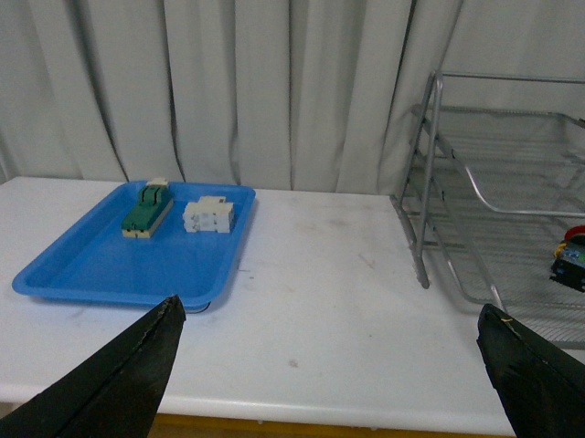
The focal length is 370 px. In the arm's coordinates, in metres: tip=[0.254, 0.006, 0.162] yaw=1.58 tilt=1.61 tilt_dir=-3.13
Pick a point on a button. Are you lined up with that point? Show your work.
Button: pixel (569, 259)
Where the gripper would land if it went straight down: below the picture
Gap right in the picture ≈ 0.282 m
Gap up in the picture ≈ 0.232 m
Picture right, in the arm's axes = (cos(yaw), sin(yaw)) = (cos(1.58), sin(1.58)) = (-0.009, 1.000)
Picture up, in the arm's axes = (-sin(yaw), cos(yaw)) = (-1.000, -0.009)
Move = gap right × picture right + gap up × picture up = 0.282 × (-0.009, 1.000) + 0.232 × (-1.000, -0.009) = (-0.235, 0.280) m
Goal = tip + move = (0.254, 0.006) + (-0.235, 0.280) = (0.019, 0.286) m
Distance to move = √((-0.235)² + 0.280²) = 0.366 m
Lined up (within 0.02 m)? 0.366 ≥ 0.02, so no
